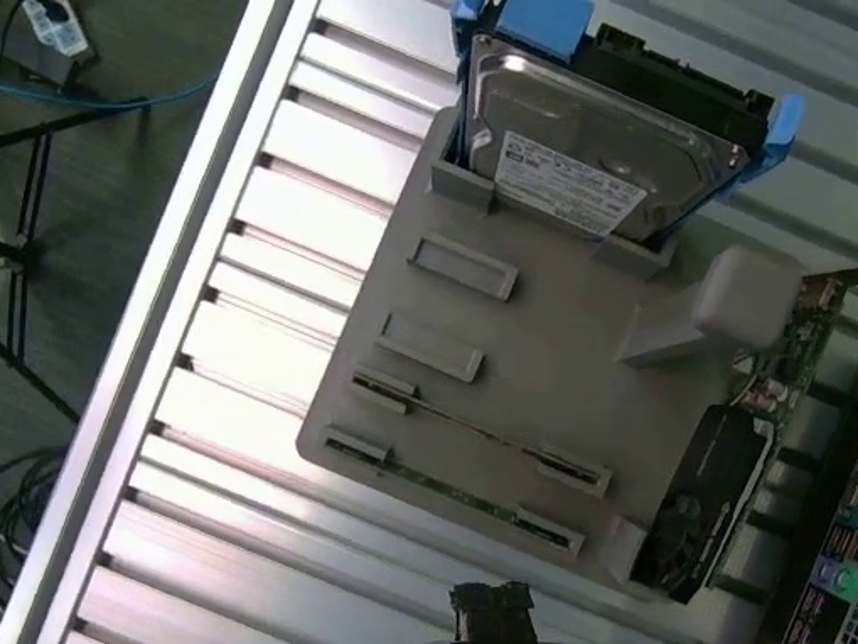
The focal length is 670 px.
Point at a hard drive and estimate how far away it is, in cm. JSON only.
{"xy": [612, 142], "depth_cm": 23.5}
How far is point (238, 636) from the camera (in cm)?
36.6
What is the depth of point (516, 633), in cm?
13.2
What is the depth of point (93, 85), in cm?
117.6
